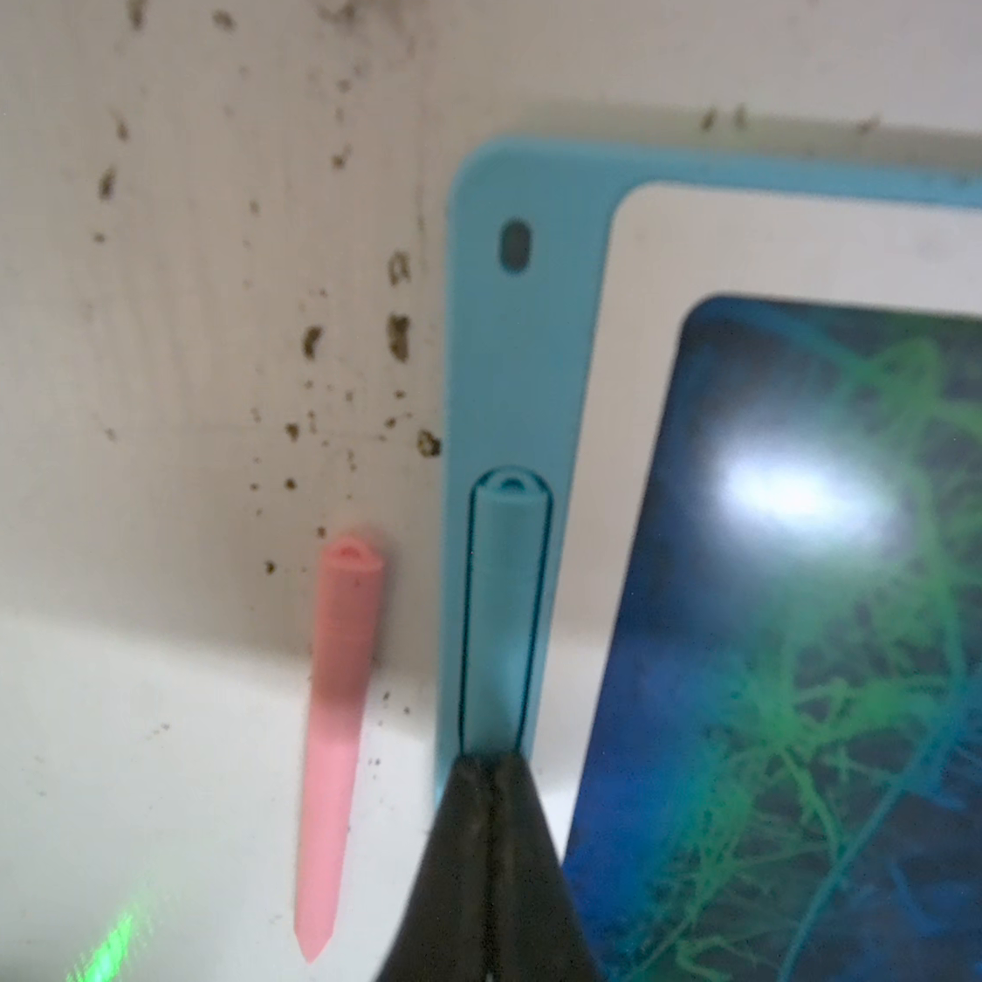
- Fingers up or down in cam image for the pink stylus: Up
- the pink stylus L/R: Left
